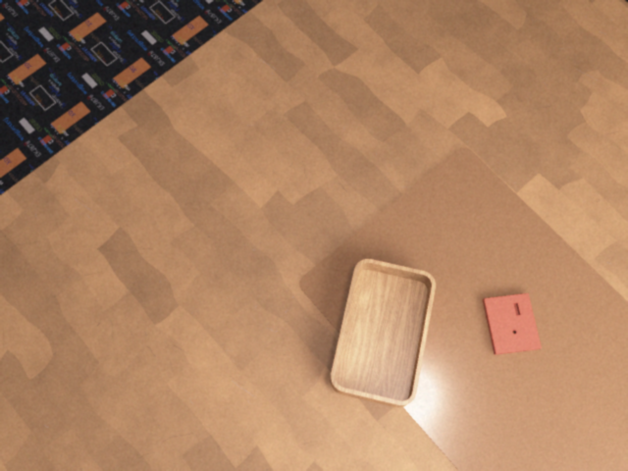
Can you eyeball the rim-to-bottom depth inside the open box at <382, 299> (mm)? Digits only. 31
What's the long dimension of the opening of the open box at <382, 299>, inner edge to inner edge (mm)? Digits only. 157
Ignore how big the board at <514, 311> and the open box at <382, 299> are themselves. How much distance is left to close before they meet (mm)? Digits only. 66
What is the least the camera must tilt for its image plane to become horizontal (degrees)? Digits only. 19
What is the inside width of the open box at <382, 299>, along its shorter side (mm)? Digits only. 93
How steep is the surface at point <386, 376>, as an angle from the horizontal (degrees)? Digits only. 0
